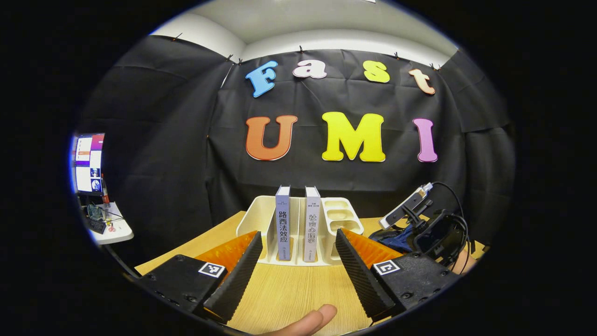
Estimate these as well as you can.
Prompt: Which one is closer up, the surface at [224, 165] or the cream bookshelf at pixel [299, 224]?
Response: the cream bookshelf at pixel [299, 224]

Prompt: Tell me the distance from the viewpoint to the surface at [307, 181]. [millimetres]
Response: 740 millimetres

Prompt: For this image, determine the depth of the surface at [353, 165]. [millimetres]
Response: 709 millimetres

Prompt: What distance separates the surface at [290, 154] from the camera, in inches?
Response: 30.0 inches

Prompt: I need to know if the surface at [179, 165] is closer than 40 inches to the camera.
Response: yes

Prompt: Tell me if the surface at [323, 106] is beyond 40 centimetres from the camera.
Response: yes

